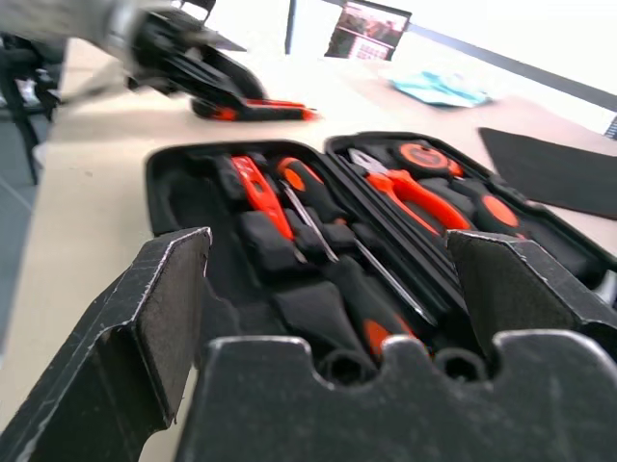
In the real scene, point column 513, row 289 and point column 130, row 286 are separated by 70mm, point to point.
The estimated distance from point column 258, row 369 to point column 283, row 161 is 282mm.
When point column 284, row 209 and point column 137, row 78 are compared by camera distance, the farther is point column 137, row 78.
Point column 344, row 202 has a depth from the camera of 286mm.
Comparing how far point column 513, row 289 and point column 258, row 369 are from the camera, the farther is point column 513, row 289.
Of point column 130, row 286 and point column 283, row 161, the more remote from the camera is point column 283, row 161.
